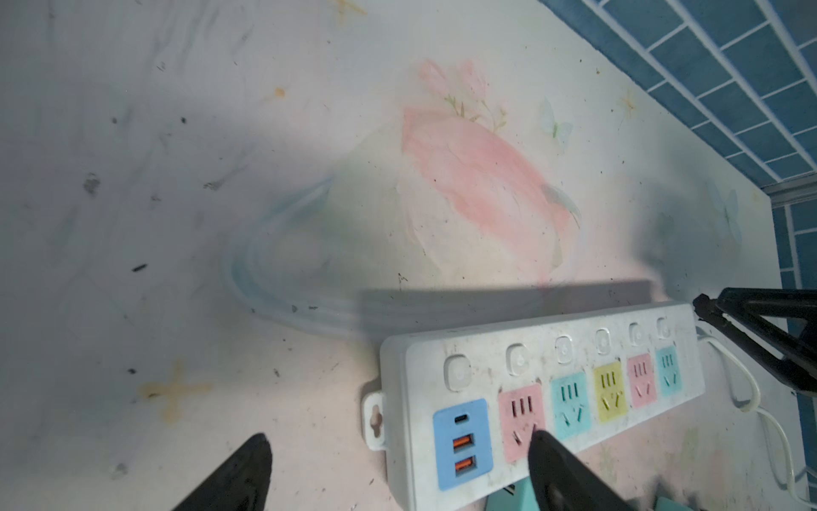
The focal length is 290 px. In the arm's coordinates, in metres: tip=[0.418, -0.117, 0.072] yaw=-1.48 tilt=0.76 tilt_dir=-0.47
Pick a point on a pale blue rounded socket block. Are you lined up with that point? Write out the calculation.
Pale blue rounded socket block: at (461, 421)
Where the gripper would land if lowered straight down: (339, 402)
Gap right in the picture ≈ 0.055 m
Gap up in the picture ≈ -0.008 m
Picture right, in the arm's axes = (cos(yaw), sin(yaw)) = (cos(-1.48), sin(-1.48)) = (0.091, -0.996)
Picture up, in the arm's axes = (-sin(yaw), cos(yaw)) = (0.996, 0.091)
Move = gap right × picture right + gap up × picture up = 0.055 × (0.091, -0.996) + (-0.008) × (0.996, 0.091) = (-0.003, -0.056) m
Goal = tip + move = (0.418, -0.117) + (-0.003, -0.056) = (0.415, -0.173) m
Length of the move = √((-0.003)² + (-0.056)²) = 0.056 m
Lined up (within 0.02 m)? 0.056 ≥ 0.02, so no
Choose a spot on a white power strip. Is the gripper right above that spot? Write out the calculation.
White power strip: at (577, 375)
Where the gripper would land if lowered straight down: (339, 402)
Gap right in the picture ≈ 0.150 m
Gap up in the picture ≈ 0.006 m
Picture right, in the arm's axes = (cos(yaw), sin(yaw)) = (cos(-1.48), sin(-1.48)) = (0.091, -0.996)
Picture up, in the arm's axes = (-sin(yaw), cos(yaw)) = (0.996, 0.091)
Move = gap right × picture right + gap up × picture up = 0.150 × (0.091, -0.996) + 0.006 × (0.996, 0.091) = (0.020, -0.149) m
Goal = tip + move = (0.418, -0.117) + (0.020, -0.149) = (0.438, -0.266) m
Length of the move = √(0.020² + (-0.149)²) = 0.150 m
Lined up (within 0.02 m)? 0.150 ≥ 0.02, so no
